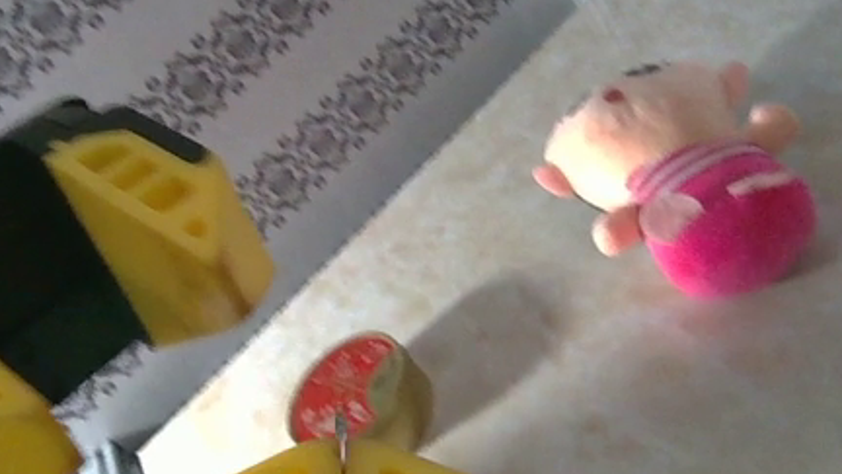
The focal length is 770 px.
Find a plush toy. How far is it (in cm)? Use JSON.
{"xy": [679, 178], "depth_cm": 42.5}
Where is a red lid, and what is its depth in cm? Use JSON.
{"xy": [355, 379], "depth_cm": 52.9}
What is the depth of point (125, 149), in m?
0.181
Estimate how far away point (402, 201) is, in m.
0.755
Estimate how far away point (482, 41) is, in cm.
86.0
